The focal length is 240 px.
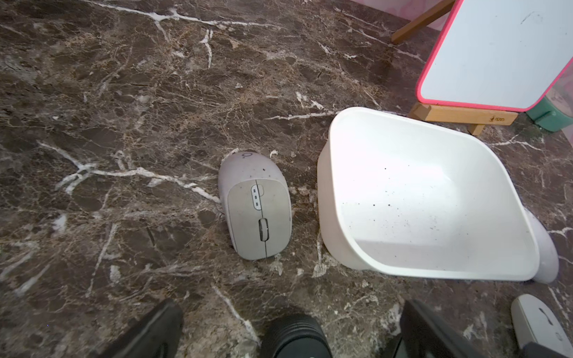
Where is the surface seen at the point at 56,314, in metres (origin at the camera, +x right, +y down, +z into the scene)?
(-0.166, 0.092, 0.173)

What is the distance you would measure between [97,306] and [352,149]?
278 mm

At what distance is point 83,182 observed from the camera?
21.3 centimetres

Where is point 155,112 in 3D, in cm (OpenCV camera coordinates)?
(-14.3, -6.8, 26.0)

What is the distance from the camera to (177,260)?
0.21m

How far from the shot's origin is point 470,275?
0.677ft

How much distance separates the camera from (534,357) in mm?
190

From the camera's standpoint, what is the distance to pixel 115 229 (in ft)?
0.67

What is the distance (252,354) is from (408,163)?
283 millimetres

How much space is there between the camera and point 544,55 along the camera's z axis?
0.31 m

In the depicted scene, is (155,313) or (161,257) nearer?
(155,313)

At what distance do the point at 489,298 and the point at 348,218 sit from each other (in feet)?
0.65

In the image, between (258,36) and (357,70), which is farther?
(357,70)

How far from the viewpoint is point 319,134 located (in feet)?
1.03

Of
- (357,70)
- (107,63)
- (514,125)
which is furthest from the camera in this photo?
(514,125)

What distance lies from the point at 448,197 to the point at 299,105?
0.803ft

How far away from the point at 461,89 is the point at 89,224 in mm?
444

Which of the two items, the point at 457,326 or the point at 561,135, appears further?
the point at 561,135

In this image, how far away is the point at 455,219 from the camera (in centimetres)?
31.7

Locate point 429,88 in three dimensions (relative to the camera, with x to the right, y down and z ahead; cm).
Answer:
(19.0, -11.3, 30.7)

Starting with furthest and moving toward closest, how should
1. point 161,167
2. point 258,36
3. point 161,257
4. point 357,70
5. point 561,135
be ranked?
point 561,135 → point 357,70 → point 258,36 → point 161,167 → point 161,257

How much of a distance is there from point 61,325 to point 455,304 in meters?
0.37

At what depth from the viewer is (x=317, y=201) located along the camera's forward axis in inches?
10.71
